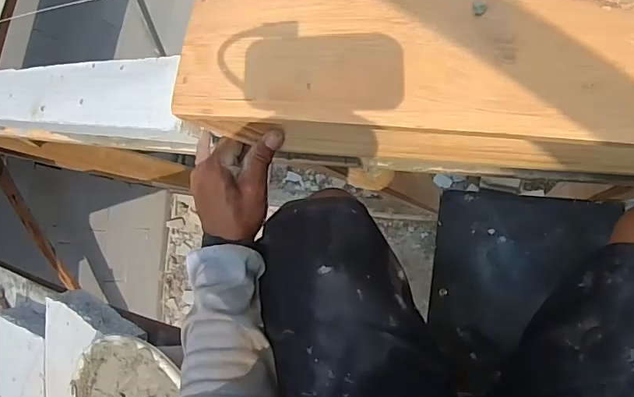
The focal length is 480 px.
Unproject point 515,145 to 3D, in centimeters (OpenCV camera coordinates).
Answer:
(16.9, -4.5, 38.4)

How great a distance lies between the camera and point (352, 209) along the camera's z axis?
451 millimetres

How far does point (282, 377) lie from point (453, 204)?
1.433 ft

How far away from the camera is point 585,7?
0.25m

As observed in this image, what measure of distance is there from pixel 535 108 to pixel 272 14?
19.4cm

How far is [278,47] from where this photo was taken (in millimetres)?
325

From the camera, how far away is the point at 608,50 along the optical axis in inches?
9.69

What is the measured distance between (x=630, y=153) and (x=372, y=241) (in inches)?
9.87

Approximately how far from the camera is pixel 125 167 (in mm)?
1899

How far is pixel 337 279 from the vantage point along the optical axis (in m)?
0.42

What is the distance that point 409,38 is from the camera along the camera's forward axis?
0.29 meters

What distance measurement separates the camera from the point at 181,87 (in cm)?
35.3

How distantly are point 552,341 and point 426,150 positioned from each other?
20.9 centimetres

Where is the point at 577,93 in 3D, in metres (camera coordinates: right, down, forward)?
(0.155, -0.063, 0.253)

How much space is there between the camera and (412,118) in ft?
0.94

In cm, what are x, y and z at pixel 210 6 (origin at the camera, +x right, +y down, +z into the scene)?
(-8.9, -14.5, 34.9)
